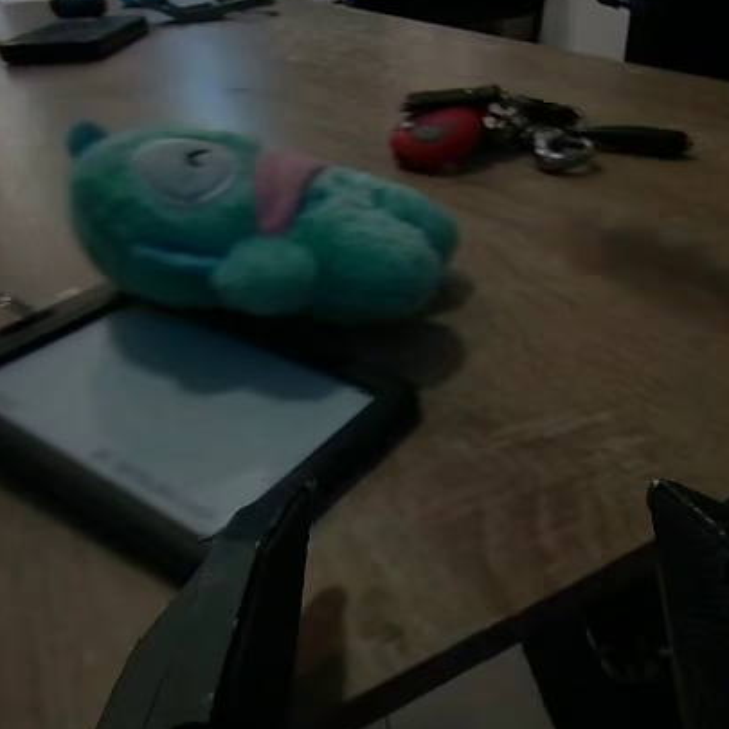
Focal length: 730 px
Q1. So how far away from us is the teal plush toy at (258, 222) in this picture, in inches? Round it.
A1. about 7 in

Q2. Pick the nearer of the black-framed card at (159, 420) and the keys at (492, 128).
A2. the black-framed card

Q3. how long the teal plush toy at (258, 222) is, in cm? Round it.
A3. about 10 cm

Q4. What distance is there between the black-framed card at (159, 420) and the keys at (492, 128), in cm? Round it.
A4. about 23 cm

